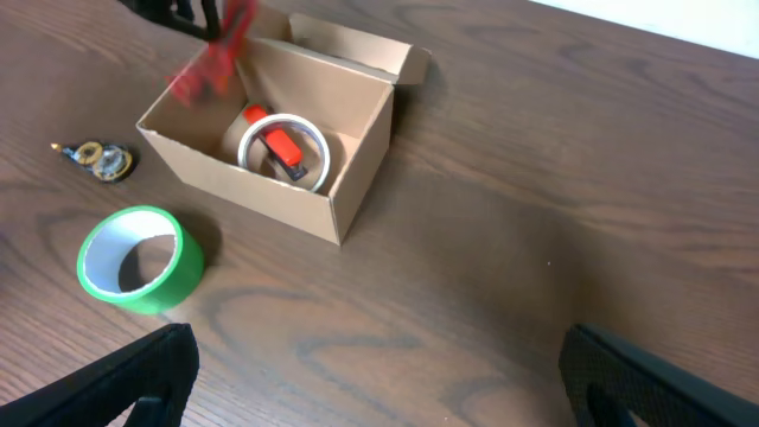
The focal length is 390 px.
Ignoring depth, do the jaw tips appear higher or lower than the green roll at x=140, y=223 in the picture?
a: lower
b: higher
a
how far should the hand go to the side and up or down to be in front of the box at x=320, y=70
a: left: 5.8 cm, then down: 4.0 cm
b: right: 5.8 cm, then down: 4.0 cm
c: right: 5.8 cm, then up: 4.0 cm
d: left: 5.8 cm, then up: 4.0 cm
d
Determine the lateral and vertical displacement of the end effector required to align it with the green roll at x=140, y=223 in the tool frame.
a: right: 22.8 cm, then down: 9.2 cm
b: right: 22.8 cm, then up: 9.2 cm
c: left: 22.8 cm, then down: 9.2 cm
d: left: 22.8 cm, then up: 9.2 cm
c
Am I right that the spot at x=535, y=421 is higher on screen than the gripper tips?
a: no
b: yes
a
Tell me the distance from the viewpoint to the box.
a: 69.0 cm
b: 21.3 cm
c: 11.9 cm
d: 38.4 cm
d
